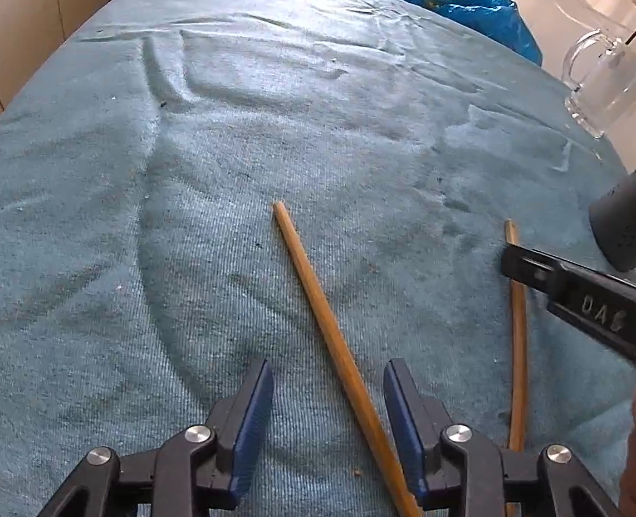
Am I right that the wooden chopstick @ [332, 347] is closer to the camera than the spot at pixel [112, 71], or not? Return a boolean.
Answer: True
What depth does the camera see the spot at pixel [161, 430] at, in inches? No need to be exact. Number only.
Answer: 4
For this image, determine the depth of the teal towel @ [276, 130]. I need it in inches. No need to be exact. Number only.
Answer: 7
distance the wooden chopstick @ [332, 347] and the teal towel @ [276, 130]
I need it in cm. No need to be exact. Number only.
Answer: 12
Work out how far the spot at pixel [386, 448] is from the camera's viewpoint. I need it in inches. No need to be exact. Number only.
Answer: 5
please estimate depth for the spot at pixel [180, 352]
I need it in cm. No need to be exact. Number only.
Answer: 12
